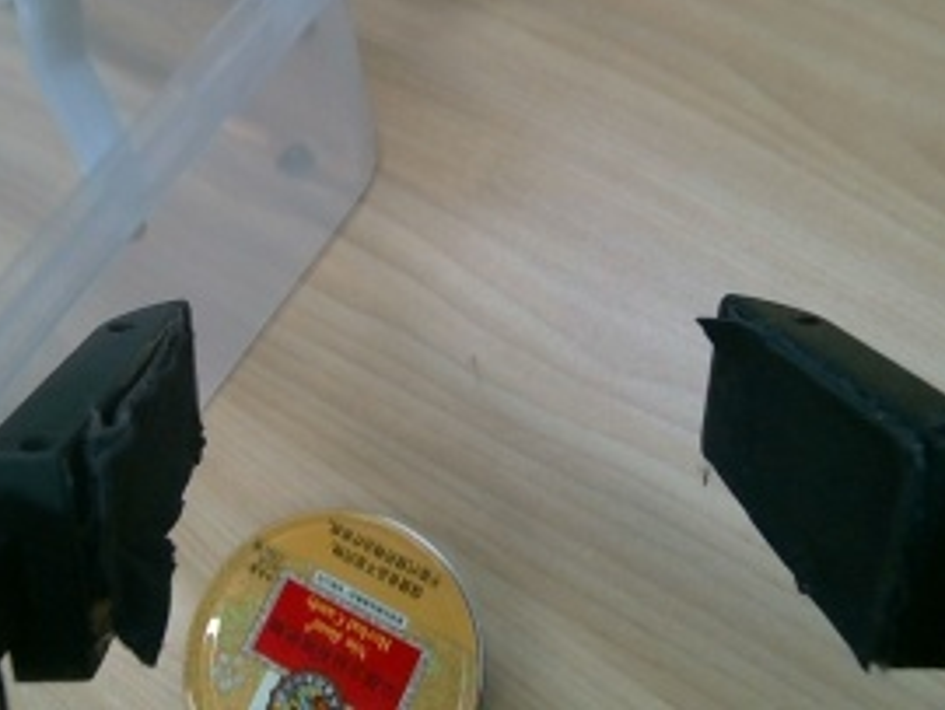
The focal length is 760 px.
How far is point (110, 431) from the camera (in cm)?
7.1
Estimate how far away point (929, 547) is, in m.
0.065
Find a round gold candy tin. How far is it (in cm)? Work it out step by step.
Position in the image: (334, 631)
Edges: (201, 610), (470, 610)
Apparent size = 470 − 201 = 269 px
Physical size ≈ 6.5 cm
Distance = focal length × physical size ÷ apparent size = 760 × 6.5 ÷ 269 = 18.4 cm
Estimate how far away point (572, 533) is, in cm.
20.1
